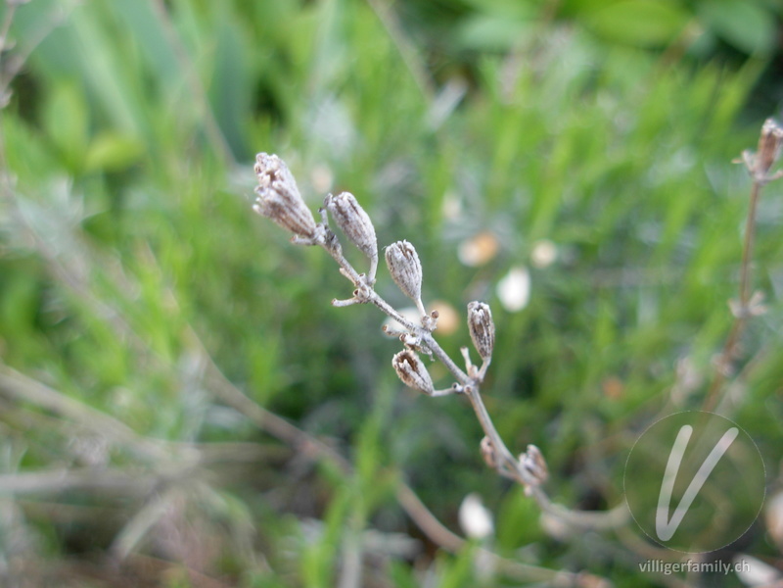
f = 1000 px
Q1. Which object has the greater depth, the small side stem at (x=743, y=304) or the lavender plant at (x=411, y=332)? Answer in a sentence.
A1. Of the pair the small side stem at (x=743, y=304) and the lavender plant at (x=411, y=332), the one farther out is the small side stem.

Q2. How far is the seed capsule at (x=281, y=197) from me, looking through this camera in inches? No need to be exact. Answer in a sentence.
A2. In this image, the depth of the seed capsule at (x=281, y=197) is roughly 3 inches.

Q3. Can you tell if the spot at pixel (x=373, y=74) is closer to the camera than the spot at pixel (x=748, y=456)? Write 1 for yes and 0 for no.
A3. 0

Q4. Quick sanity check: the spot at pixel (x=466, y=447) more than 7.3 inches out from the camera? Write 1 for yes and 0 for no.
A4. 0

